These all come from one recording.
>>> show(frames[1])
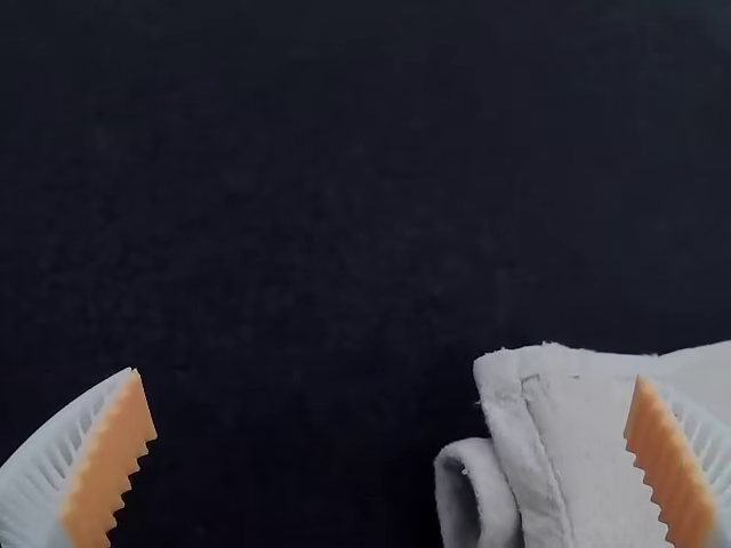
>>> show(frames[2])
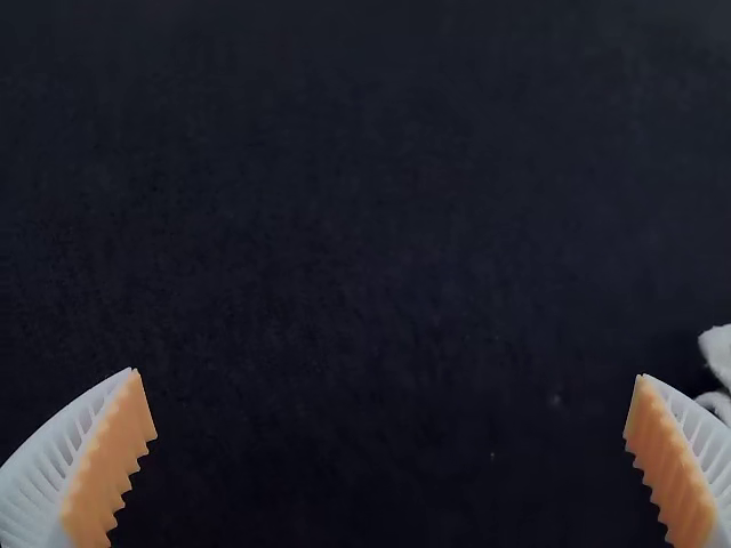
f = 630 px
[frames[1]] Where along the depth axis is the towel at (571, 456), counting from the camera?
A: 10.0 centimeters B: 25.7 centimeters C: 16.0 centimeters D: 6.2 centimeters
C

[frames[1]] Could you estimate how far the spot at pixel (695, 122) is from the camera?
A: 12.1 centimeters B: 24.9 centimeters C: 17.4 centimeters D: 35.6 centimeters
D

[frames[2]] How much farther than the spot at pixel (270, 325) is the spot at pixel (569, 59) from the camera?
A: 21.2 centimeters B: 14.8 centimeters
B

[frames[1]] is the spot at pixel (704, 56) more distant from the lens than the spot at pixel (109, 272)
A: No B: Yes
B

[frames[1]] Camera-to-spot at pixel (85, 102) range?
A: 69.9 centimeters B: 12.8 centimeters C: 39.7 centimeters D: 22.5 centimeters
D

